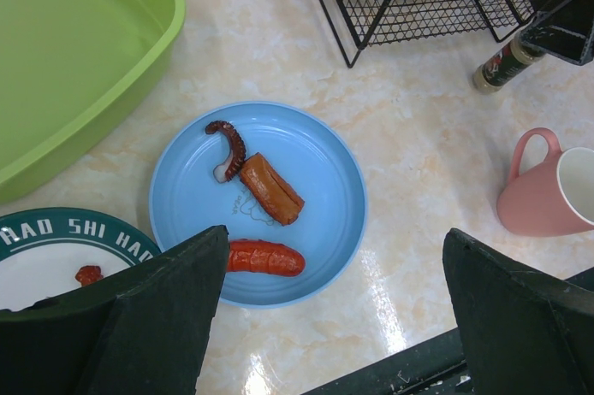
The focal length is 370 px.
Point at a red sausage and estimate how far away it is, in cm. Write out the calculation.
Pixel: (258, 256)
Endpoints: (265, 273), (268, 242)
Size in the image = sqrt((268 - 265)**2 + (273 - 242)**2) = 31 px
True size ~ 2.7 cm
Depth = focal length * true size / size in the image = 370 * 2.7 / 31 = 32.2 cm
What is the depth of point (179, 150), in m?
0.341
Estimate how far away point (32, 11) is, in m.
0.360
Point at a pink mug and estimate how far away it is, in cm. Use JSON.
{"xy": [564, 198], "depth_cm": 33.8}
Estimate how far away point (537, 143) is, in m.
0.491
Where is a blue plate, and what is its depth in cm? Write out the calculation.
Pixel: (196, 203)
Endpoints: (179, 133), (343, 270)
Size in the image = sqrt((343 - 179)**2 + (270 - 133)**2) = 214 px
True size ~ 19.9 cm
Depth = focal length * true size / size in the image = 370 * 19.9 / 214 = 34.4 cm
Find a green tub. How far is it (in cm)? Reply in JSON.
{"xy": [68, 44], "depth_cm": 36.0}
